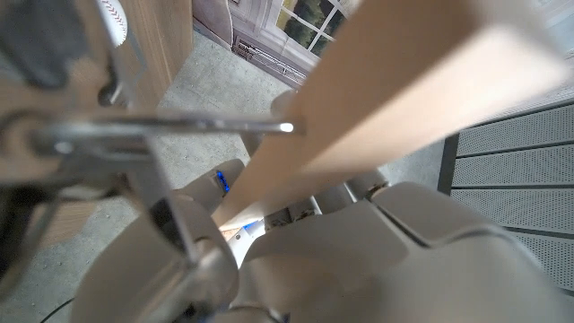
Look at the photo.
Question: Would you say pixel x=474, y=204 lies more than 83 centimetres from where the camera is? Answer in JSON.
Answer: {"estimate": true}

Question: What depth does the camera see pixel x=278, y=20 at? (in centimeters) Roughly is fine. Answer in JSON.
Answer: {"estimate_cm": 60}

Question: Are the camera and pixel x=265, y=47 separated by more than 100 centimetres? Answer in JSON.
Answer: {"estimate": false}

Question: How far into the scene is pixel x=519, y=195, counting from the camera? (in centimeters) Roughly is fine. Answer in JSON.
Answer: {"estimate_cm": 98}

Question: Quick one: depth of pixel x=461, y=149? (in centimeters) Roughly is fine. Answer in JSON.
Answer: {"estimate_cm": 131}

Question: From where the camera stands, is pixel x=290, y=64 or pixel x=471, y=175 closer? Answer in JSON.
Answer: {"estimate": "pixel x=290, y=64"}

